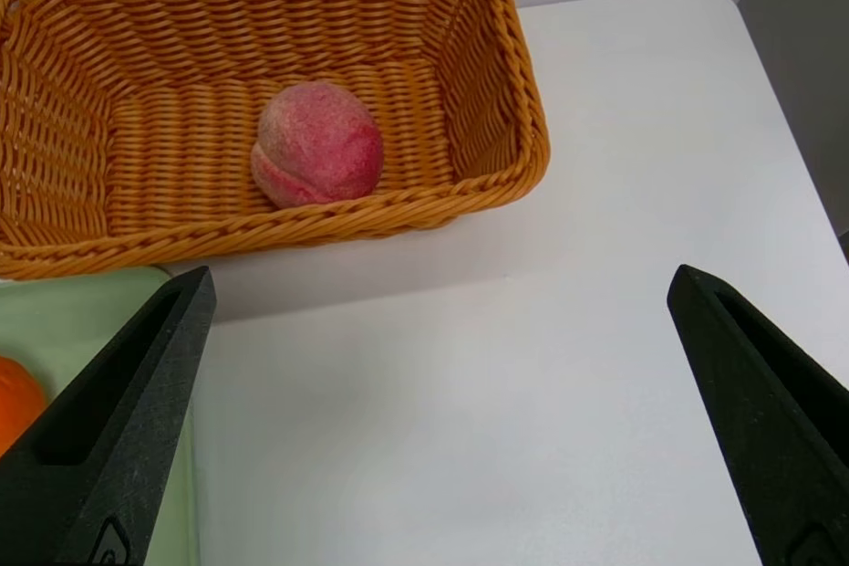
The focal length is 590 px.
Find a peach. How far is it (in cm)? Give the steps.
Pixel: (319, 142)
Endpoints: (251, 150), (380, 135)
Apparent size = √((380 − 251)² + (150 − 135)²) = 130 px
Actual size ≈ 7.2 cm
Depth = focal length × actual size / apparent size = 590 × 7.2 / 130 = 32.7 cm
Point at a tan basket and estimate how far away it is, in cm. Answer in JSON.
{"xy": [75, 115], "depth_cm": 37.0}
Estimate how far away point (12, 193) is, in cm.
31.0
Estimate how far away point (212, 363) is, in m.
0.355
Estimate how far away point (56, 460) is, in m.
0.074
